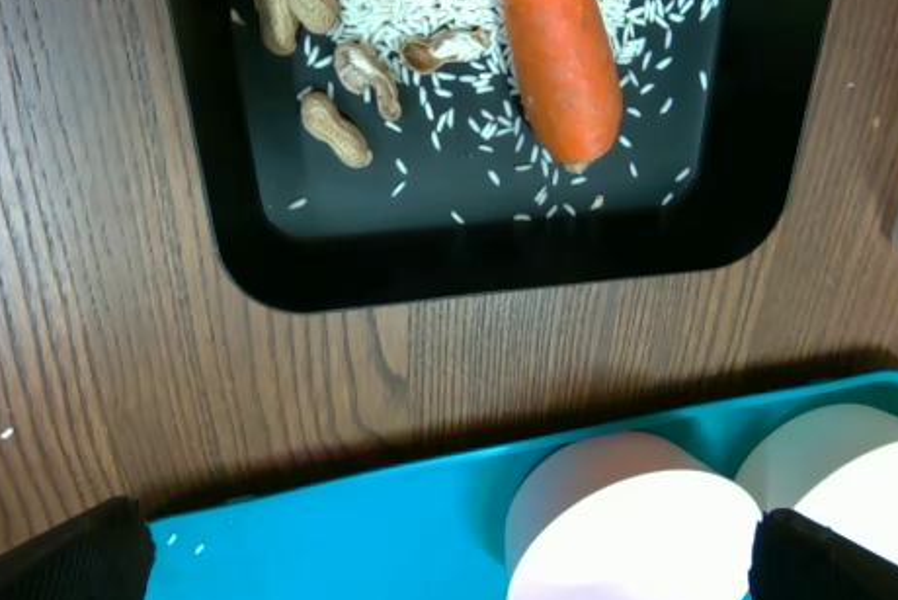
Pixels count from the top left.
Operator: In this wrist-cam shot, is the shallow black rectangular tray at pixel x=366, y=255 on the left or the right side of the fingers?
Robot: Left.
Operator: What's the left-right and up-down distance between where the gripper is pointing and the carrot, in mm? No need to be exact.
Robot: Right 32 mm, then up 60 mm.
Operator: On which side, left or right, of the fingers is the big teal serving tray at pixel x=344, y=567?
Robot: Left.
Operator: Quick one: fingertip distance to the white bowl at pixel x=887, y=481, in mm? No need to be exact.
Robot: Roughly 274 mm.
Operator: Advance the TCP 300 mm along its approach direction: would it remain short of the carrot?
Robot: No.
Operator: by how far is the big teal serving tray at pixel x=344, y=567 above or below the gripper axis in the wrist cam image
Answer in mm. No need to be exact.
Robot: Down 170 mm.
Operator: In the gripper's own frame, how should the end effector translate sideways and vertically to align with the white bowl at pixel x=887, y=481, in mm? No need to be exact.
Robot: Right 195 mm, then down 121 mm.
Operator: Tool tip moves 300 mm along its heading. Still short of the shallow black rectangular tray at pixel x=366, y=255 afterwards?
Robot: No.
